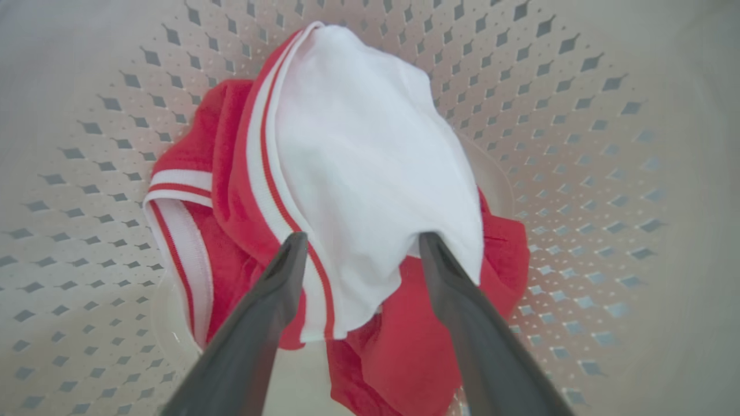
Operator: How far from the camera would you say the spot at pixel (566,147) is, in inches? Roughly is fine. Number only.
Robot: 6
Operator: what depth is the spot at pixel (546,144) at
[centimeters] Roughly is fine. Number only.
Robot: 16
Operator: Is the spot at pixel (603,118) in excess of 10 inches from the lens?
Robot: no
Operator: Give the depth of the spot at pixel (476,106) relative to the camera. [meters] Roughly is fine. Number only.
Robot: 0.17
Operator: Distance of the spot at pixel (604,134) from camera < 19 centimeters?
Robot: yes
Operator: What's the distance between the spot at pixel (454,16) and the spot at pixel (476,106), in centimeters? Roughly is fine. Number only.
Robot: 5
